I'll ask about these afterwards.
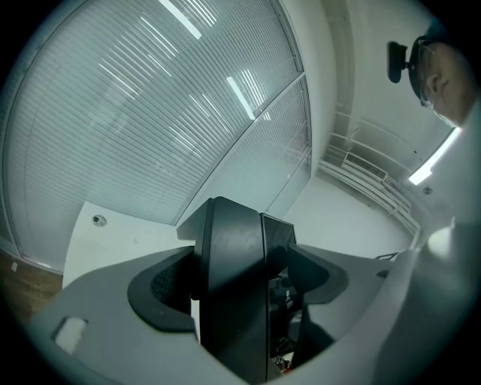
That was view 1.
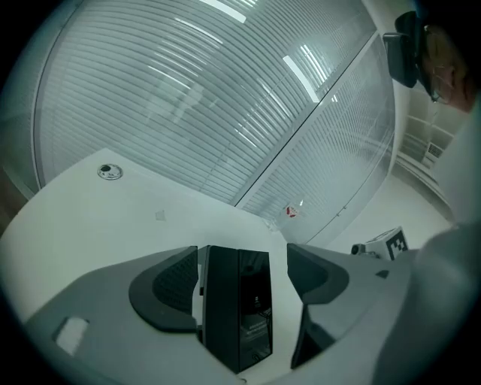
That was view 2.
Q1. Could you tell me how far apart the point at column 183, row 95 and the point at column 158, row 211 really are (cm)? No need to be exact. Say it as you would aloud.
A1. thirty-two centimetres

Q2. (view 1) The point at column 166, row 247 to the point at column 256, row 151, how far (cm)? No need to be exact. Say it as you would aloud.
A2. eighty-six centimetres

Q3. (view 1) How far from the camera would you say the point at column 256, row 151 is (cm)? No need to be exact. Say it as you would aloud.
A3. eighty-six centimetres

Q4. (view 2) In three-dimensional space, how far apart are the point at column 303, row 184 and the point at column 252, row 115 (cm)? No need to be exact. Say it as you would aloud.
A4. forty-six centimetres

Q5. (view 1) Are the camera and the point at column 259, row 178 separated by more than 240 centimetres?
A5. no

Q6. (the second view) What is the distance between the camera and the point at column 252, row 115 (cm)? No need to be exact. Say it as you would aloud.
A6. thirty-four centimetres

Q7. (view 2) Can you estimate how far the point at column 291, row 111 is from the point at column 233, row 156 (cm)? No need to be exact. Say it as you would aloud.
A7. twenty-eight centimetres

